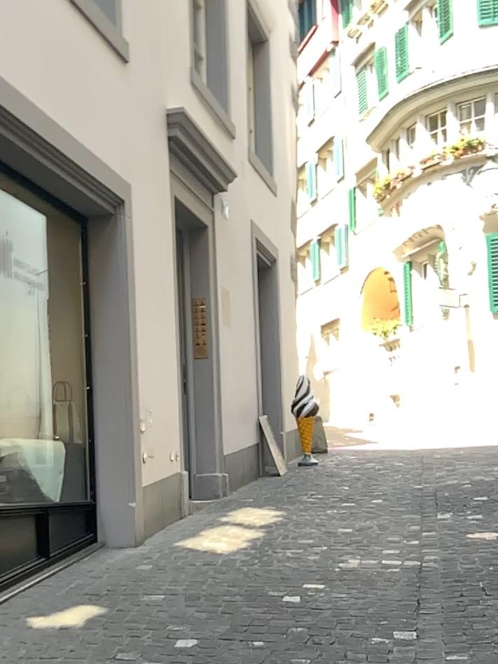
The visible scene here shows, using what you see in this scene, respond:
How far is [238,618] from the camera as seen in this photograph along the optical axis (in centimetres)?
476

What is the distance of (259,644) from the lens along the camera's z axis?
4341mm

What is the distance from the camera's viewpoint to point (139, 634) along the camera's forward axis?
453cm

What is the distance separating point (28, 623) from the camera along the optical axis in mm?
4724
